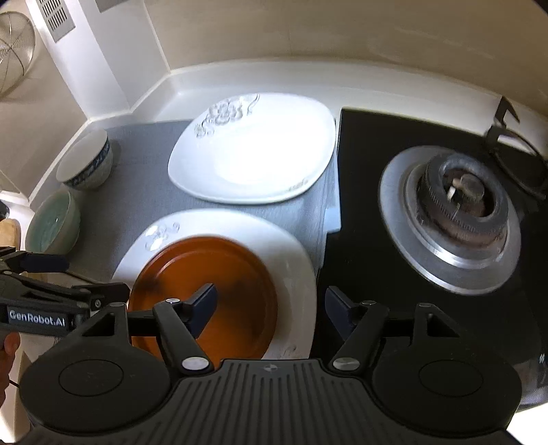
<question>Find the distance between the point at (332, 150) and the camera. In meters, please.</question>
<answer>about 0.265 m</answer>
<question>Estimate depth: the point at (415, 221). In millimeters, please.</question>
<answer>about 229 mm</answer>
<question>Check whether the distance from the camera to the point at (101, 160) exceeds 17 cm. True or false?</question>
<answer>true</answer>
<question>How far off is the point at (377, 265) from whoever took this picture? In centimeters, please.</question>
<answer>about 21.9 cm</answer>
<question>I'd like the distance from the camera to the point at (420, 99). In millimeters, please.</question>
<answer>about 341 mm</answer>
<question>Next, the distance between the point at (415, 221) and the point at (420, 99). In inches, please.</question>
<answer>about 10.4 in</answer>
